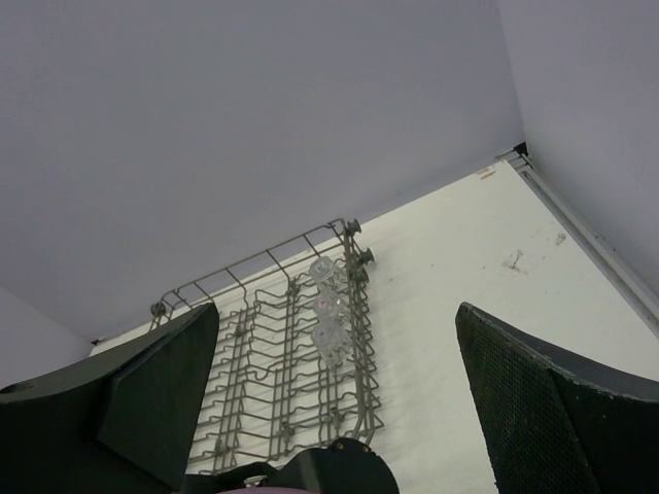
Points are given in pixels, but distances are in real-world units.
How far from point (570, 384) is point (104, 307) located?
3.715 feet

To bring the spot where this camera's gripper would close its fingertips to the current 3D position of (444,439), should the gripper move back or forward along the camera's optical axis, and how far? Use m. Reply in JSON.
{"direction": "forward", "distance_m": 0.348}

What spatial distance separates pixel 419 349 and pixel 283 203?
427 millimetres

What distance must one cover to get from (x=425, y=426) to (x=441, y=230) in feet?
1.19

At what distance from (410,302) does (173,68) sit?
556mm

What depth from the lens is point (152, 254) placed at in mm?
915

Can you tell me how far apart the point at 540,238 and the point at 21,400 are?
2.241ft

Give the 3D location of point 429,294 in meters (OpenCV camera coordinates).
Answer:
(0.151, 0.068, 0.662)

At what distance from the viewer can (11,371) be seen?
35.39 inches

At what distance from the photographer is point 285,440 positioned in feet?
1.96

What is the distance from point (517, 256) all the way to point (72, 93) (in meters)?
0.79

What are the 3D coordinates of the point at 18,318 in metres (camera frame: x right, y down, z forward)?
(-0.764, 0.156, 0.956)

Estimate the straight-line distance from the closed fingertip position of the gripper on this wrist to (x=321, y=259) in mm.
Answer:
567

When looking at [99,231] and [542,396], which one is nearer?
[542,396]

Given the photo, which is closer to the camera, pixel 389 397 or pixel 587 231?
pixel 389 397

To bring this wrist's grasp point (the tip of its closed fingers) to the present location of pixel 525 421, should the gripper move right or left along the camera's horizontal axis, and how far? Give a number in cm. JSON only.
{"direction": "right", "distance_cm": 4.6}

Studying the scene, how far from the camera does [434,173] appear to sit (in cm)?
84.3

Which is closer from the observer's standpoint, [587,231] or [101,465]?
[101,465]

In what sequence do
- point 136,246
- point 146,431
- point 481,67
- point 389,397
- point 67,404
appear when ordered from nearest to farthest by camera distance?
point 67,404
point 146,431
point 389,397
point 481,67
point 136,246

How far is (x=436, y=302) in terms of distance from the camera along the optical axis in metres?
0.65

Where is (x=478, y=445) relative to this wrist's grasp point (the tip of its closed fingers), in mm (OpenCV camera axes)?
(168, 209, 326)

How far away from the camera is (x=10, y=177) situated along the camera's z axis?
30.35 inches

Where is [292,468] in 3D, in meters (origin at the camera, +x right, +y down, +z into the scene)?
(-0.027, 0.130, 0.242)

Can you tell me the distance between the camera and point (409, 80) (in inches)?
28.30

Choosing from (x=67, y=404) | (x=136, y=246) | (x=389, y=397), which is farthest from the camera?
(x=136, y=246)

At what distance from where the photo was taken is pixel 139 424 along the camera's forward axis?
0.09 meters

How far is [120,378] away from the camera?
0.08m
